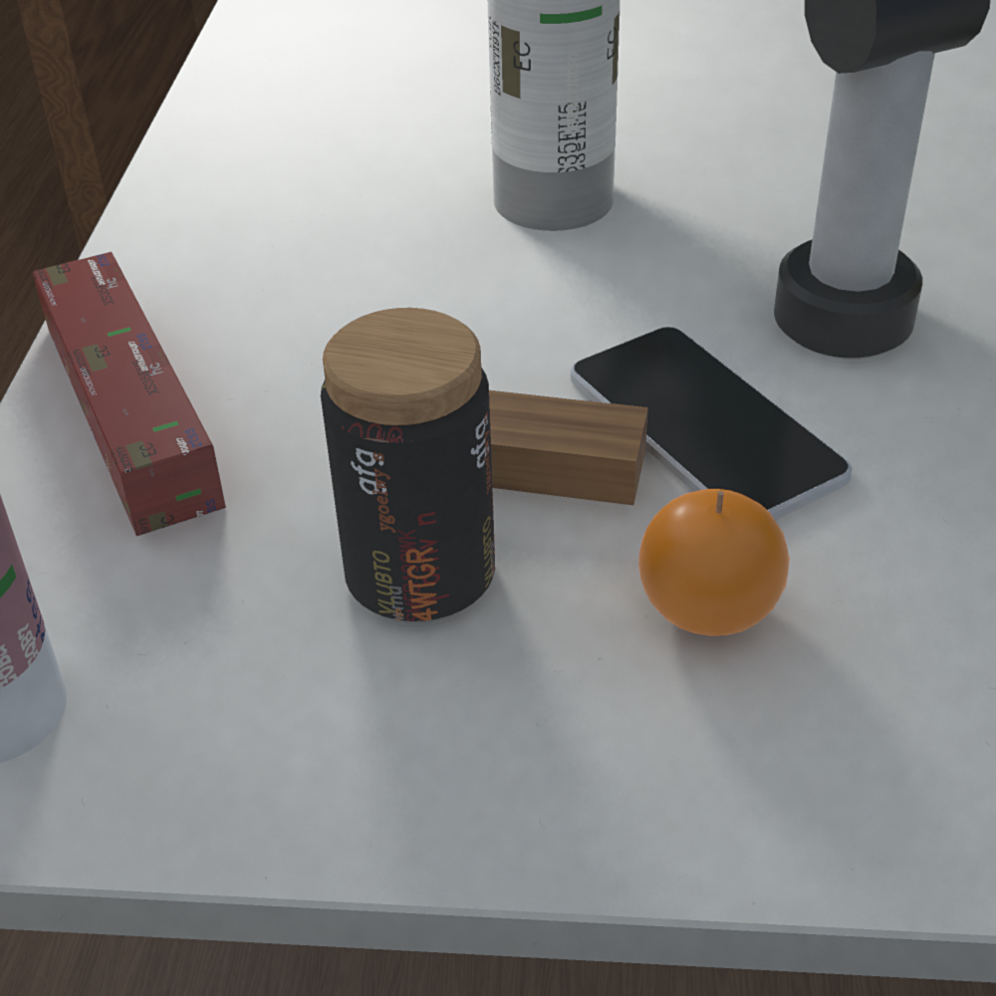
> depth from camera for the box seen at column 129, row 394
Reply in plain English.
The distance from the camera to the box seen at column 129, row 394 is 0.698 m.
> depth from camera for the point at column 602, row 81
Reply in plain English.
The distance from the camera to the point at column 602, row 81 is 0.825 m.
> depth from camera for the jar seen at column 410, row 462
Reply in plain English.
The distance from the camera to the jar seen at column 410, row 462 is 0.567 m.
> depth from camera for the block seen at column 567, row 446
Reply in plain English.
The distance from the camera to the block seen at column 567, row 446 is 0.680 m.
